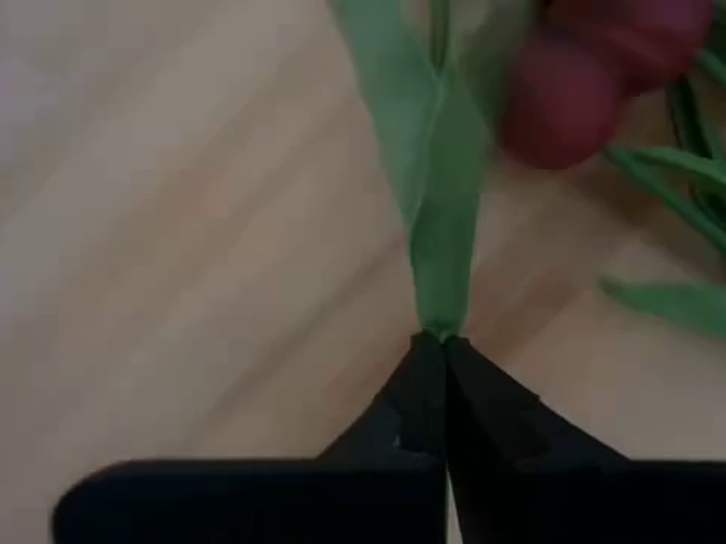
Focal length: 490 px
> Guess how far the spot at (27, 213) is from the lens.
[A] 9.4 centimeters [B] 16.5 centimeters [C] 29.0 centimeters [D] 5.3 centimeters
[B]
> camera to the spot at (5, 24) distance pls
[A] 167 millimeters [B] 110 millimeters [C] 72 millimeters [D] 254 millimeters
[A]
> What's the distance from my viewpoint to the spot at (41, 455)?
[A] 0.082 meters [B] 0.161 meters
[B]
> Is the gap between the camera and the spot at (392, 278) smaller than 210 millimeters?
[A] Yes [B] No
[A]
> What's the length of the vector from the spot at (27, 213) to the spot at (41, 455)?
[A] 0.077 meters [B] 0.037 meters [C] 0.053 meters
[A]
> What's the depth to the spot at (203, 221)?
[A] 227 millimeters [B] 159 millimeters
[B]
